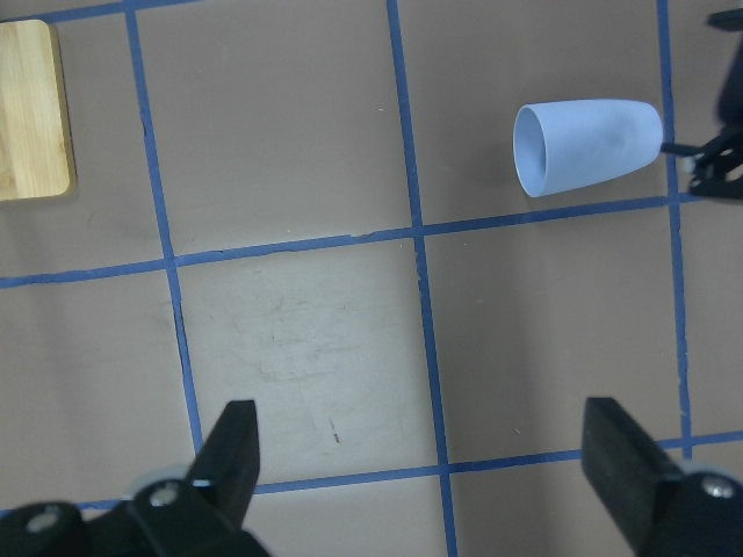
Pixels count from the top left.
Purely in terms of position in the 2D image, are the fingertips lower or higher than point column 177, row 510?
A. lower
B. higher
B
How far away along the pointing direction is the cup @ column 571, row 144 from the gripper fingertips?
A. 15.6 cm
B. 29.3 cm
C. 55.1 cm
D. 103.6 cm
B
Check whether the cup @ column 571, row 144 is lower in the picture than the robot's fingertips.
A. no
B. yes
A
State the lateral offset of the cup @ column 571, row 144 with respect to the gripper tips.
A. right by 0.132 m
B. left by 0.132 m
A
